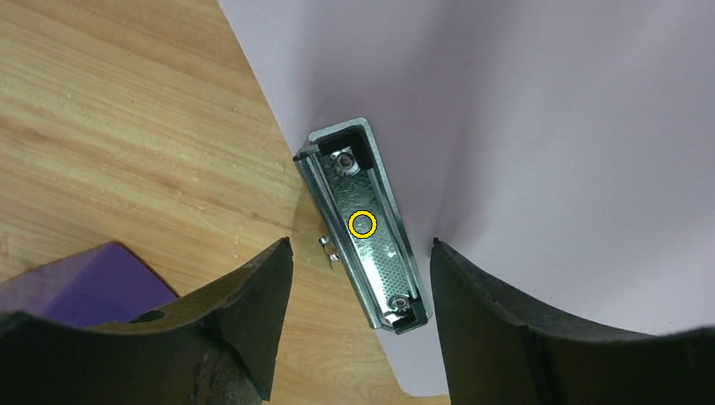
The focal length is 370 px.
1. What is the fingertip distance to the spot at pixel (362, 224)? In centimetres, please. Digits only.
1.4
